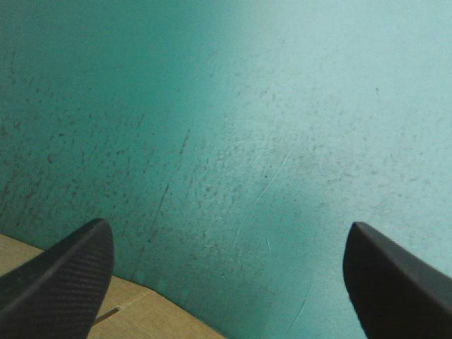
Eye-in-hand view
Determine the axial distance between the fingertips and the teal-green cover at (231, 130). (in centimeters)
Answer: 19.5cm.
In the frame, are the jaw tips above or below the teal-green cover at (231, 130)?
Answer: Below.
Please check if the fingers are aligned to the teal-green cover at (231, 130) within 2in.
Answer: Yes.
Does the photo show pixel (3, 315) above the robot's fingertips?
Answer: No.
